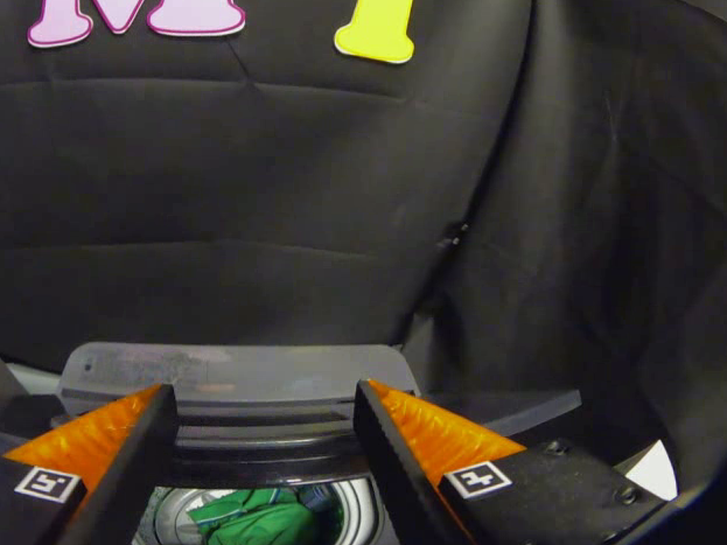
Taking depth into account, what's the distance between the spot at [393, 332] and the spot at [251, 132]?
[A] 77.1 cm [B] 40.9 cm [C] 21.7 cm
A
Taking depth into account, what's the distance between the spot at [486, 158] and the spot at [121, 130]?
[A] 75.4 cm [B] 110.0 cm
A
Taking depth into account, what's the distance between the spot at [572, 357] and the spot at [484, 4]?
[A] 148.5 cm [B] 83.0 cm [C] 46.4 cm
B
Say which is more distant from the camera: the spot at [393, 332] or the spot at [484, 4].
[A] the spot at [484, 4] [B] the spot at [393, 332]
B
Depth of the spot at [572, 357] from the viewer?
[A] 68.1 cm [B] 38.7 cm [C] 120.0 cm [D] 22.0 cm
A
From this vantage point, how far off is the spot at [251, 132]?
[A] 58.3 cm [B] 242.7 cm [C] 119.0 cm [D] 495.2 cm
A
